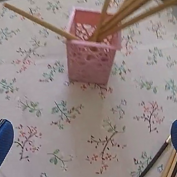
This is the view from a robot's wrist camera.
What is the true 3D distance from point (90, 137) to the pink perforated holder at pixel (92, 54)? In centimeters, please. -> Close to 12.3 centimeters.
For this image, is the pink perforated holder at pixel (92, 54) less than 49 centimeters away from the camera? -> Yes.
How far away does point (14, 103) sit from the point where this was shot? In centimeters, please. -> I'd say 30.4 centimeters.
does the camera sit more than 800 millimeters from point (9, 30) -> No.
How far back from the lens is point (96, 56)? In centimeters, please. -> Close to 26.7 centimeters.
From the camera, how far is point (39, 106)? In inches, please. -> 12.1 inches.
